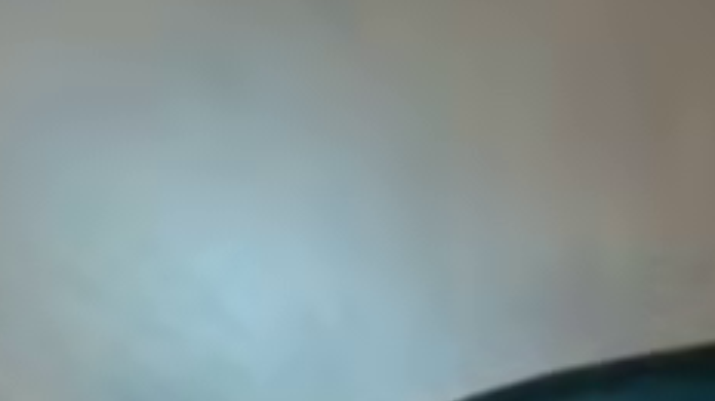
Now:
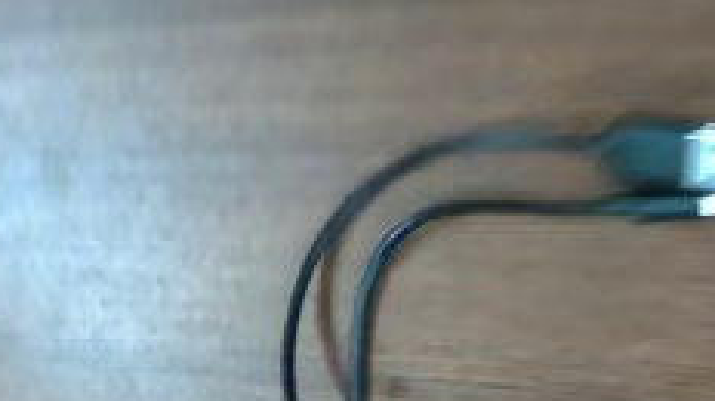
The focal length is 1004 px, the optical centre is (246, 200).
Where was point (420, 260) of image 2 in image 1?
out of view
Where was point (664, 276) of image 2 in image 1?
out of view
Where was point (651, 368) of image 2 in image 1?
out of view
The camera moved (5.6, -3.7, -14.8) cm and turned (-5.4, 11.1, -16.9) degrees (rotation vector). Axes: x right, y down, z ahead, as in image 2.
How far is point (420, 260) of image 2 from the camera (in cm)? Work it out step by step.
Match in image 1: out of view, so can't triangulate
Depth by eye: about 24.6 cm
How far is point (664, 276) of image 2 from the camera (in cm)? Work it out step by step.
Match in image 1: out of view, so can't triangulate
Depth by eye: about 22.2 cm
